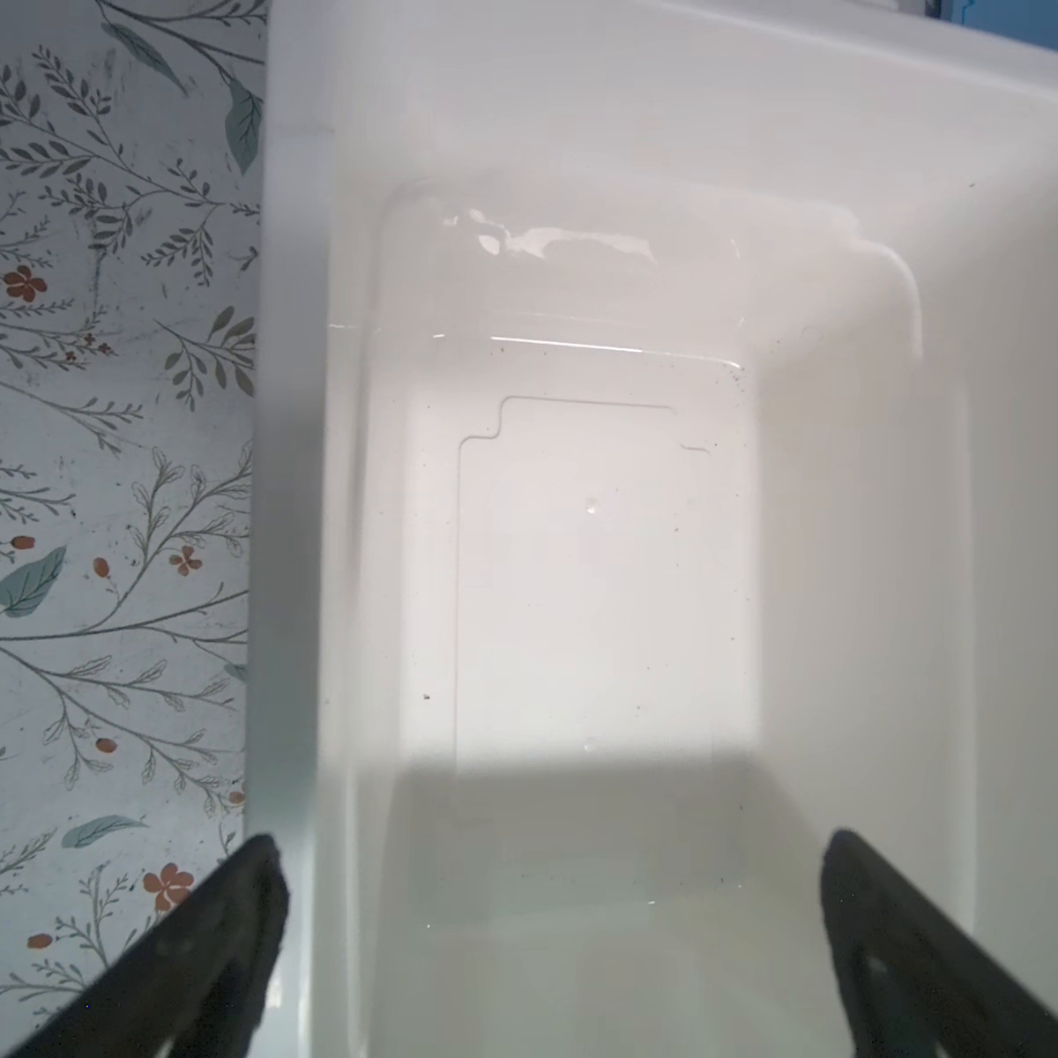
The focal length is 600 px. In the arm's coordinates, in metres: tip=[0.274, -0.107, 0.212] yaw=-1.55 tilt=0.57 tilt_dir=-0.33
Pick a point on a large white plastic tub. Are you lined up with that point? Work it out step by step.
Large white plastic tub: at (840, 192)
Spot straight below the gripper: (454, 668)
Gap right in the image ≈ 0.119 m
Gap up in the image ≈ 0.163 m
Image right, in the arm's axes = (cos(yaw), sin(yaw)) = (cos(-1.55), sin(-1.55)) = (0.021, -1.000)
Image up, in the arm's axes = (-sin(yaw), cos(yaw)) = (1.000, 0.021)
Move = gap right × image right + gap up × image up = 0.119 × (0.021, -1.000) + 0.163 × (1.000, 0.021) = (0.165, -0.116) m
Target = tip + move = (0.274, -0.107) + (0.165, -0.116) = (0.439, -0.223) m
Distance to move = √(0.165² + (-0.116)²) = 0.202 m
Lined up (within 0.02 m)? 0.202 ≥ 0.02, so no
